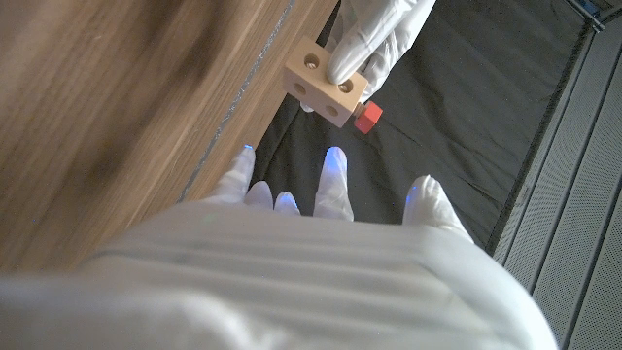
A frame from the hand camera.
distant one of point [553, 259], point [527, 66] - point [553, 259]
point [452, 197] range from camera - 70cm
point [444, 168] or point [559, 133] nearer camera - point [444, 168]
viewer distance to point [549, 74] - 78cm
